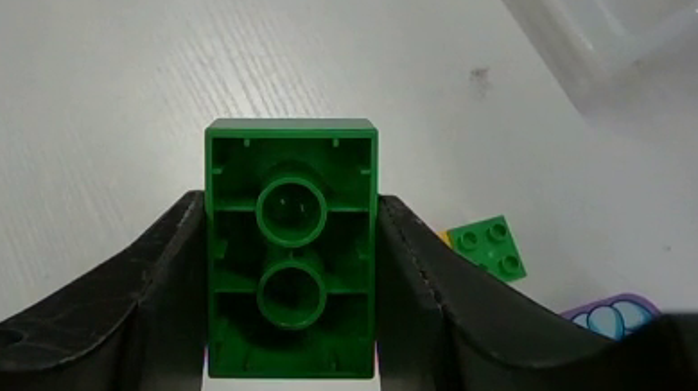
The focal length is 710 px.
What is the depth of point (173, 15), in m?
0.412
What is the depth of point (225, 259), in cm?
13.3
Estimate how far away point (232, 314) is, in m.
0.135
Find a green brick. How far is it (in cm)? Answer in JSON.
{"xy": [289, 183], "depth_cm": 13.3}
